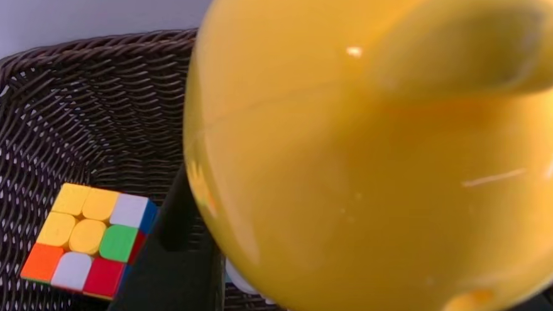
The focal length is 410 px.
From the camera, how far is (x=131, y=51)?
0.782ft

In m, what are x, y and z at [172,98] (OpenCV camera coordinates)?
(-0.070, -0.038, 0.269)

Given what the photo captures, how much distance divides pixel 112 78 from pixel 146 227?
0.100 metres

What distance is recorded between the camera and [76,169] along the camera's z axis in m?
0.295

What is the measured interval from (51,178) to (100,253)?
0.297 feet

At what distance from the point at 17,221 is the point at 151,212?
83mm

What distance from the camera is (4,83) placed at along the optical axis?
0.773 feet

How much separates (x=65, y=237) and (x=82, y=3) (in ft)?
0.435

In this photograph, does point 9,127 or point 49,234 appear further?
point 9,127

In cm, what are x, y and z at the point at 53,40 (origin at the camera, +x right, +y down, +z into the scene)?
(-14.1, -7.3, 24.9)

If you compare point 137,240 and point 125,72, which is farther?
point 125,72

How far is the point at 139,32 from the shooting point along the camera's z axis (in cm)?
24.6

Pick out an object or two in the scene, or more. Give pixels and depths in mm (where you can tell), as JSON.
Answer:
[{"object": "yellow duck toy", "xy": [400, 126]}, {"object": "puzzle cube", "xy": [87, 239], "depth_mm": 218}]

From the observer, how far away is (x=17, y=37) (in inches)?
9.64

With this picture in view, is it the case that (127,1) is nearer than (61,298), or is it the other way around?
(127,1)

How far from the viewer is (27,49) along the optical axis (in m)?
0.253

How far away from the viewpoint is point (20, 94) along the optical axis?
0.804 ft

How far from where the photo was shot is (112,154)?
1.015 ft
